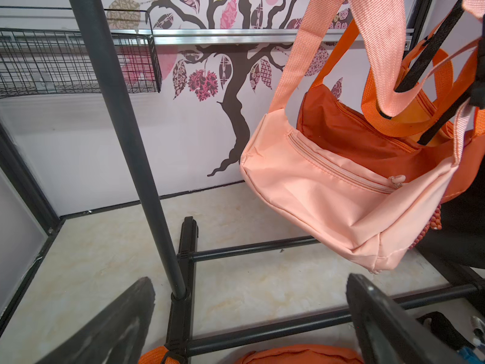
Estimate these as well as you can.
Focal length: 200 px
Operator: If the strap at x=321, y=11 is your reference, is the rack post at x=137, y=161 up or down in this image?
Robot: down
Operator: Horizontally in the photo, is the path from the rack post at x=137, y=161 to the strap at x=321, y=11 to the right or to the left?
Robot: right
Operator: Would advancing the gripper 410 mm along its pointing direction leave the fingertips short of the point level with the strap at x=321, y=11? Yes or no?
Robot: no
